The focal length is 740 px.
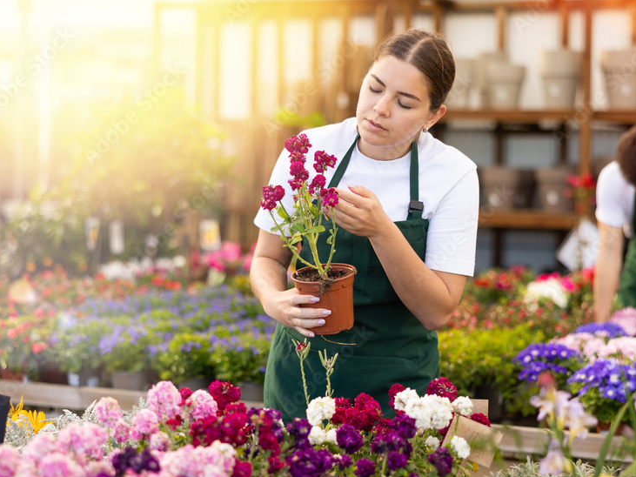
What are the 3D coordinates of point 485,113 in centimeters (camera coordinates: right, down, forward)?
(111, -83, 491)

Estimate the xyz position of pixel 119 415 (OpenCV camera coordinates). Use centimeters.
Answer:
(-30, 27, 116)

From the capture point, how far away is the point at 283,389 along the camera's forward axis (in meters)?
1.61

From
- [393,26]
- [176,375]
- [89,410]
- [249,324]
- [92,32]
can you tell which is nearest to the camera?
[89,410]

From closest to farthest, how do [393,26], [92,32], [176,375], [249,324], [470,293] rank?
[176,375]
[249,324]
[470,293]
[393,26]
[92,32]

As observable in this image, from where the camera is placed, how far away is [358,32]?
582 centimetres

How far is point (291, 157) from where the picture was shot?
1.27m

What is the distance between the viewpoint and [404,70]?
1.41m

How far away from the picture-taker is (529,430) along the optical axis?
2127 millimetres

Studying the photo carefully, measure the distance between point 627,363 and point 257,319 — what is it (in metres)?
1.79

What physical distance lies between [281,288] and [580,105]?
382 cm

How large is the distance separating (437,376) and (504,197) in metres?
3.48

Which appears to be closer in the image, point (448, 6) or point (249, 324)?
point (249, 324)

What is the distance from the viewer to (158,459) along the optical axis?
1.02 meters

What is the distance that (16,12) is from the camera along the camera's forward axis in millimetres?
8390

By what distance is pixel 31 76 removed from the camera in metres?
7.31

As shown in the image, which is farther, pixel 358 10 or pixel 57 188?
pixel 358 10

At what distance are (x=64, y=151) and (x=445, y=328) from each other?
17.4ft

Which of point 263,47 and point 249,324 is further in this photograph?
point 263,47

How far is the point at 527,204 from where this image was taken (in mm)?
5049

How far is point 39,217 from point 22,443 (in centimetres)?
357

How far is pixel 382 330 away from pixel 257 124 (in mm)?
4292

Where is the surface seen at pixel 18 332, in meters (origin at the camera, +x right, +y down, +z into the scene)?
(-1.15, 0.36, 2.93)
